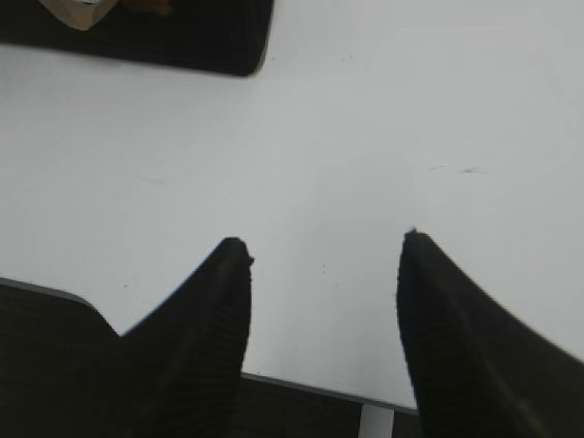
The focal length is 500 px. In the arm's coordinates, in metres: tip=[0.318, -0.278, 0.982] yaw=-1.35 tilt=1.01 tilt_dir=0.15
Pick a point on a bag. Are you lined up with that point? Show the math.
Bag: pixel (196, 6)
Going straight down, the gripper lands at: (284, 417)
Error right in the image ≈ -0.076 m
Error up in the image ≈ 0.263 m
Image right, in the arm's axes = (cos(yaw), sin(yaw)) = (cos(-1.35), sin(-1.35)) = (0.219, -0.976)
Image up, in the arm's axes = (-sin(yaw), cos(yaw)) = (0.976, 0.219)
Move = error right · image right + error up · image up = -0.076 · (0.219, -0.976) + 0.263 · (0.976, 0.219) = (0.240, 0.132) m
Goal = tip + move = (0.318, -0.278) + (0.240, 0.132) = (0.558, -0.146) m
Distance to move = √(0.240² + 0.132²) = 0.274 m
Lined up (within 0.02 m)? 0.274 ≥ 0.02, so no
